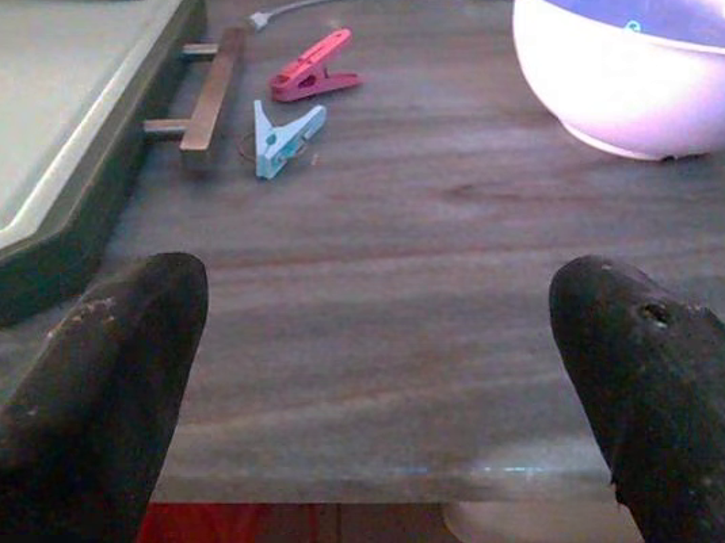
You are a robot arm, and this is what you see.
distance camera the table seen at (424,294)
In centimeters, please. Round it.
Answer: 17 cm.
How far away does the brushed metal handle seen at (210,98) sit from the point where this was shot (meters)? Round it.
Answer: 0.23 m.
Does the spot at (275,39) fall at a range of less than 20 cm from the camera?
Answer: No.
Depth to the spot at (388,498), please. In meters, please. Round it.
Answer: 0.13 m.
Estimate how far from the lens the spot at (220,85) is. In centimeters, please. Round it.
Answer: 24 cm.
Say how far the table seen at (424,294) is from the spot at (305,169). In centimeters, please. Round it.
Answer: 8 cm.
